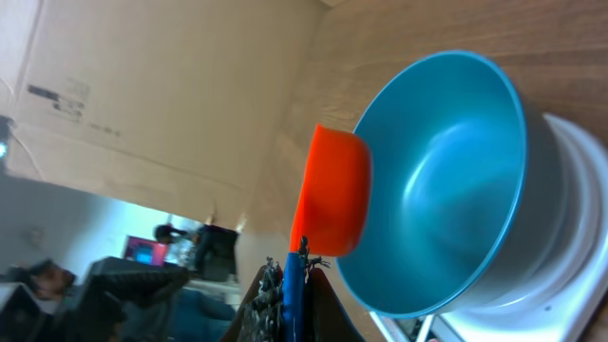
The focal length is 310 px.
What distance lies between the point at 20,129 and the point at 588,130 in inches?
46.32

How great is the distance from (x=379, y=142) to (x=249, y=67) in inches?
28.57

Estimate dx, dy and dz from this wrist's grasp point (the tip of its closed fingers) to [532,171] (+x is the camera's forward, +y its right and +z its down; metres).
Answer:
(0.031, 0.095, -0.034)

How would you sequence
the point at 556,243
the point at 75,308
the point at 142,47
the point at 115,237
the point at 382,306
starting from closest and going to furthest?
1. the point at 556,243
2. the point at 382,306
3. the point at 75,308
4. the point at 142,47
5. the point at 115,237

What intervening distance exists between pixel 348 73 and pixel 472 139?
1.302 ft

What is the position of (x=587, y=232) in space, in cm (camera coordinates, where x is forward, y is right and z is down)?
(15.8, 14.7, 3.2)

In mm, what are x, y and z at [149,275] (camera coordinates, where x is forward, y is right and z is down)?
(268, -133, 92)

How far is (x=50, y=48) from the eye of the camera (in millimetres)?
796

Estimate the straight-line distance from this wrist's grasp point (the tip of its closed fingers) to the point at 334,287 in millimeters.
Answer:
342

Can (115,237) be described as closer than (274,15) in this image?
No

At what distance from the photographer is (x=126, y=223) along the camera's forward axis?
2667mm

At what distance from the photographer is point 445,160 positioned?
0.806 feet

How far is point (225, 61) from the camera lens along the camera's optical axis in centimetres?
88.4

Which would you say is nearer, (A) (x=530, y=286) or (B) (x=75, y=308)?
(A) (x=530, y=286)

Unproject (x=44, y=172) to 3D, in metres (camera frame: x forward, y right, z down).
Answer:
(0.906, -0.763, 0.009)

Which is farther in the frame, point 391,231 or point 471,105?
point 391,231

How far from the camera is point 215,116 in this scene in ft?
3.054

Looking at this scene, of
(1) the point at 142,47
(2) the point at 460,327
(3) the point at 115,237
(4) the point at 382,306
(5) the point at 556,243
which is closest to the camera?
(5) the point at 556,243

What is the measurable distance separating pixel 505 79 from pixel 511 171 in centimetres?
7.8

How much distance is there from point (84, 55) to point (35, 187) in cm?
227.5

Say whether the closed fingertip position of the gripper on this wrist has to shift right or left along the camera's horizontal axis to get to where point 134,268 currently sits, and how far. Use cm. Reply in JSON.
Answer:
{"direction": "left", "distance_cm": 14.7}

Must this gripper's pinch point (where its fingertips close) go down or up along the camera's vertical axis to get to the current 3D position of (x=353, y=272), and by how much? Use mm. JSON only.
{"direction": "down", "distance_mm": 41}

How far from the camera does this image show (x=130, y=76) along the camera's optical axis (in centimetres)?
85.2

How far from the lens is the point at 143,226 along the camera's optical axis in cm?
270.0

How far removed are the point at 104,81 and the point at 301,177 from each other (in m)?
0.633

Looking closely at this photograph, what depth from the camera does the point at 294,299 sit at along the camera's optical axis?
0.228 feet

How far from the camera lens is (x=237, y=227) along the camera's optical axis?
1.053 meters
